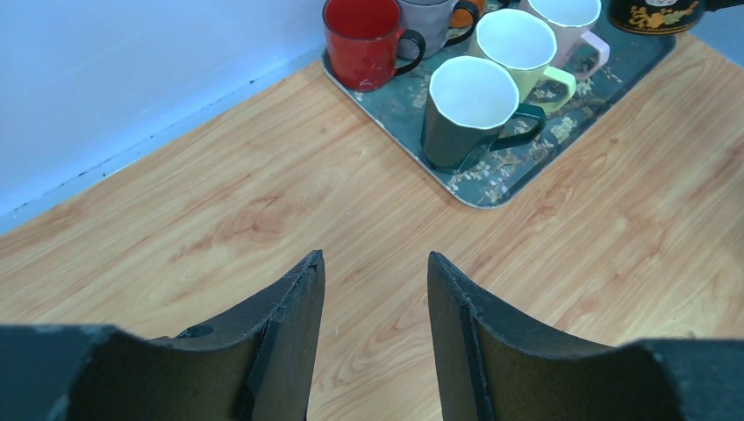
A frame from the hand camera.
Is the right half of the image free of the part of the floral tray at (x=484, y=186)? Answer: no
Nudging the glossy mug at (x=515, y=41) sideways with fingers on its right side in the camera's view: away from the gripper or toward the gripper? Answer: toward the gripper
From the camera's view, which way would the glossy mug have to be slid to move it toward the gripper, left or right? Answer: left
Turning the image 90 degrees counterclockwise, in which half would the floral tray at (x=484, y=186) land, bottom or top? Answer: top
